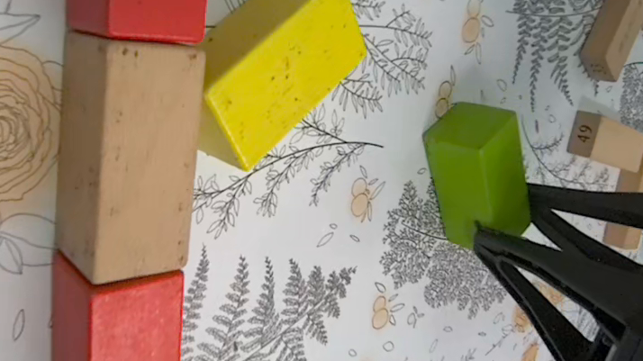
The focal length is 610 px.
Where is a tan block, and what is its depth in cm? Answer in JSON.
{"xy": [132, 85], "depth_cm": 15.3}
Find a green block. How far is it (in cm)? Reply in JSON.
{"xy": [469, 140], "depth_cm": 26.4}
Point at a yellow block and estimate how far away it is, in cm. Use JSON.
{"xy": [283, 50], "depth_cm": 18.0}
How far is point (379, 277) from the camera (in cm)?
27.8
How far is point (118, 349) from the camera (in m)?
0.17
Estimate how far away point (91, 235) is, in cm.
15.8
